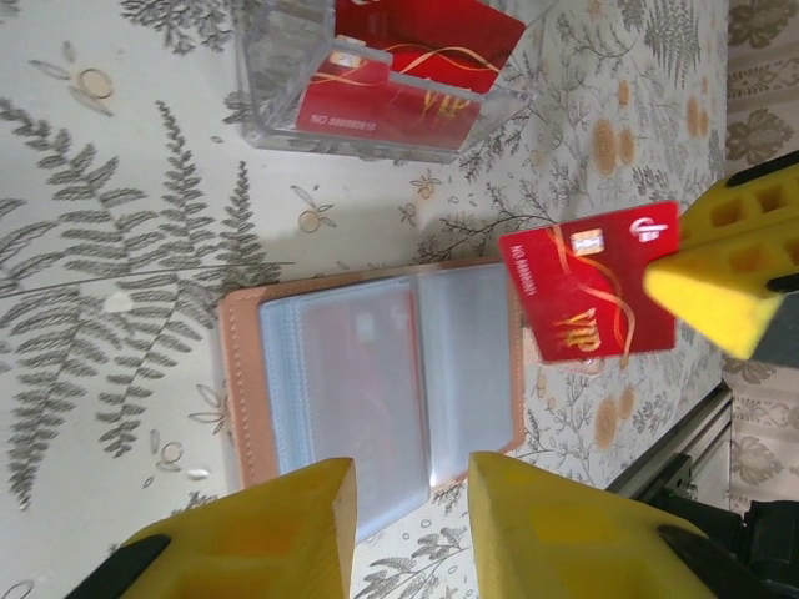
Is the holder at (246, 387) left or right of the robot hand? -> Left.
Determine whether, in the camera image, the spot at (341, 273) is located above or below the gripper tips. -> Above.
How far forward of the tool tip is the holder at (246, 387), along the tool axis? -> Approx. 2 inches.
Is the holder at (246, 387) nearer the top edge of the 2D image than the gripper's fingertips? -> Yes.
